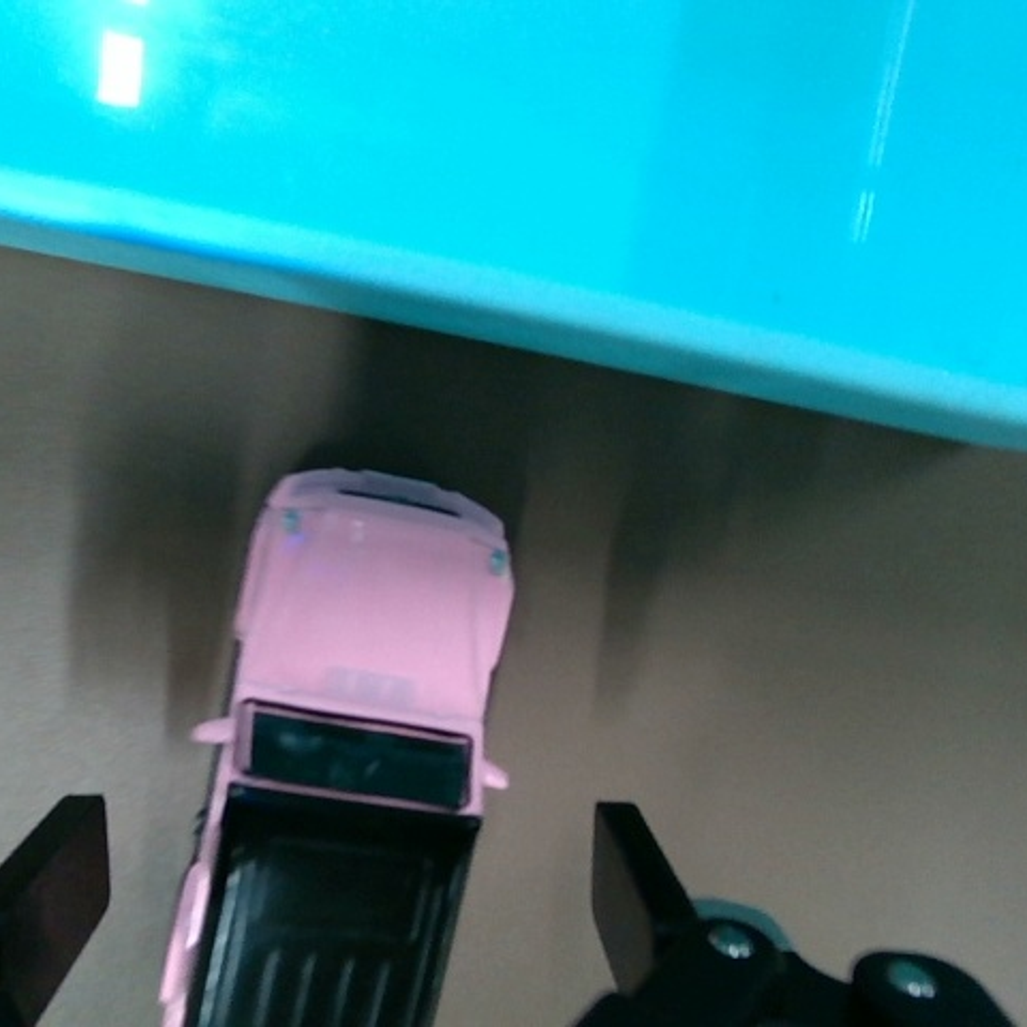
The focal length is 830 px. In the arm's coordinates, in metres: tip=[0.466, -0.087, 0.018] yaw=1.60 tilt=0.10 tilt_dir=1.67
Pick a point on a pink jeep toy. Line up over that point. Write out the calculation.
Pink jeep toy: pixel (354, 749)
Where the gripper would land: (357, 818)
Offset right in the picture ≈ -0.001 m
Offset up in the picture ≈ 0.022 m
Picture right, in the arm's axes = (cos(yaw), sin(yaw)) = (cos(1.60), sin(1.60)) = (-0.029, 1.000)
Picture up, in the arm's axes = (-sin(yaw), cos(yaw)) = (-1.000, -0.029)
Move = offset right × picture right + offset up × picture up = -0.001 × (-0.029, 1.000) + 0.022 × (-1.000, -0.029) = (-0.022, -0.002) m
Goal = tip + move = (0.466, -0.087) + (-0.022, -0.002) = (0.444, -0.089) m
Length of the move = √((-0.022)² + (-0.002)²) = 0.022 m
Already lined up (within 0.02 m)? 0.022 ≥ 0.02, so no
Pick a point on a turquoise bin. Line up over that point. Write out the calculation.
Turquoise bin: pixel (428, 150)
Where the gripper would land: (357, 818)
Offset right in the picture ≈ 0.019 m
Offset up in the picture ≈ 0.136 m
Picture right, in the arm's axes = (cos(yaw), sin(yaw)) = (cos(1.60), sin(1.60)) = (-0.029, 1.000)
Picture up, in the arm's axes = (-sin(yaw), cos(yaw)) = (-1.000, -0.029)
Move = offset right × picture right + offset up × picture up = 0.019 × (-0.029, 1.000) + 0.136 × (-1.000, -0.029) = (-0.137, 0.015) m
Goal = tip + move = (0.466, -0.087) + (-0.137, 0.015) = (0.329, -0.072) m
Length of the move = √((-0.137)² + 0.015²) = 0.138 m
Already lined up (within 0.02 m)? 0.138 ≥ 0.02, so no
